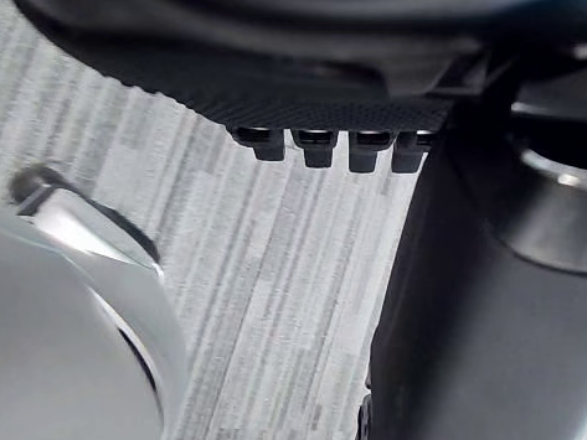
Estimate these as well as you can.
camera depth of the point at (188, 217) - 57.8 centimeters
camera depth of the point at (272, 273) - 64.1 centimeters
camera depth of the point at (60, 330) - 18.5 centimeters
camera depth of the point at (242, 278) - 62.2 centimeters
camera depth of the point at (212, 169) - 58.2 centimeters
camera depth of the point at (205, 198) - 58.4 centimeters
